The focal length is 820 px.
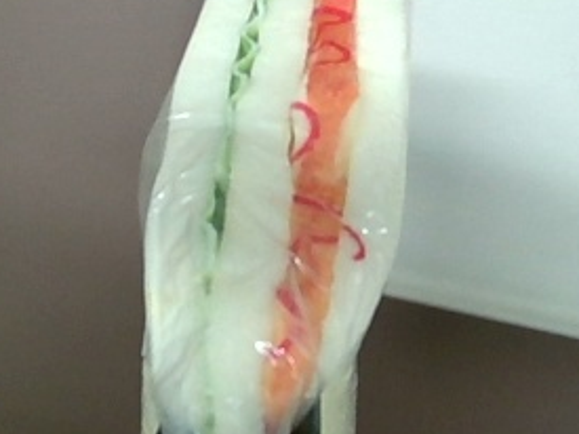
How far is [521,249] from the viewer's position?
16.60 inches

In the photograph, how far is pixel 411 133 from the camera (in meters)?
0.407

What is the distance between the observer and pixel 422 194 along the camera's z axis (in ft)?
1.366

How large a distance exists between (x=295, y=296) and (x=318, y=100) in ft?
0.138

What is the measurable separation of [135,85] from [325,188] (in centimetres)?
28.1

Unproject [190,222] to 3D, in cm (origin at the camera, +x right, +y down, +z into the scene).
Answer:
(-1.7, 0.1, 14.6)

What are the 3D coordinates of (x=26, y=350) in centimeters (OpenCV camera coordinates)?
(-14.5, 7.3, 46.3)

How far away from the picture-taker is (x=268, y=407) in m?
0.131

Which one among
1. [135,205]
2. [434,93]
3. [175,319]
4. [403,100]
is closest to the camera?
[175,319]

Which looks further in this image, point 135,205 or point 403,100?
point 135,205

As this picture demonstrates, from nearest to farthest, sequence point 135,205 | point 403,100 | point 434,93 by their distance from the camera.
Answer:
point 403,100, point 434,93, point 135,205

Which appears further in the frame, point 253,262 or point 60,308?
point 60,308

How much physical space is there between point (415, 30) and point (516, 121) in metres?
0.068

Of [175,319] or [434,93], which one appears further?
[434,93]

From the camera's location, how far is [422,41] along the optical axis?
0.392 metres

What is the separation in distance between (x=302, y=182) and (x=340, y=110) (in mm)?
19

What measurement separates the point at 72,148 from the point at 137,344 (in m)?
0.113

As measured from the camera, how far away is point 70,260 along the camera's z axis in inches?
17.48

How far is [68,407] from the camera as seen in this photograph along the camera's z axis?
0.471m

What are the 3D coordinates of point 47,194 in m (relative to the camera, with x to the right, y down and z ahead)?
(-0.127, -0.012, 0.434)

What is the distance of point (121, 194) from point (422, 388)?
0.193 meters

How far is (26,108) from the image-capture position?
42.0cm

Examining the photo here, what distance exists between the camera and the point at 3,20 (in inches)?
15.99
